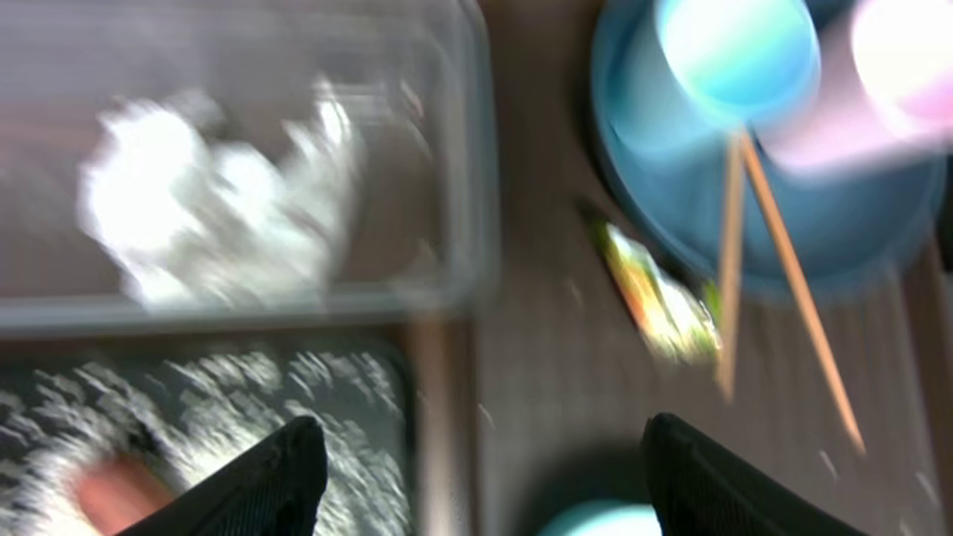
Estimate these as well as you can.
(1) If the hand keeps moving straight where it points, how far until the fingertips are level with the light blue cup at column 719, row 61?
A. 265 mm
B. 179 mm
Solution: B
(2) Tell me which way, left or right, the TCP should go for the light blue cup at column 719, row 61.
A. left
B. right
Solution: B
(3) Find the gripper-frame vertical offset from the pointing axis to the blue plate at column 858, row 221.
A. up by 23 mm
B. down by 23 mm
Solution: B
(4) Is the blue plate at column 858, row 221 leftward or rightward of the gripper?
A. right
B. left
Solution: A
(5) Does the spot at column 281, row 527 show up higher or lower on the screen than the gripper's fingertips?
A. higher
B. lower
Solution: B
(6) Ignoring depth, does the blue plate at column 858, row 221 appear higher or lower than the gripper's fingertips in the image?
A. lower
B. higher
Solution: B
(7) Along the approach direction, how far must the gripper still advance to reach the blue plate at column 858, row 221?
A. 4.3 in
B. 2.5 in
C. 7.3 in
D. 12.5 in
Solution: C
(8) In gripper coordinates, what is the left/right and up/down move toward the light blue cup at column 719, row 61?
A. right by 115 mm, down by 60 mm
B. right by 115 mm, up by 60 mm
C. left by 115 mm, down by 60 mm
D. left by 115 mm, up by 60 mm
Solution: B
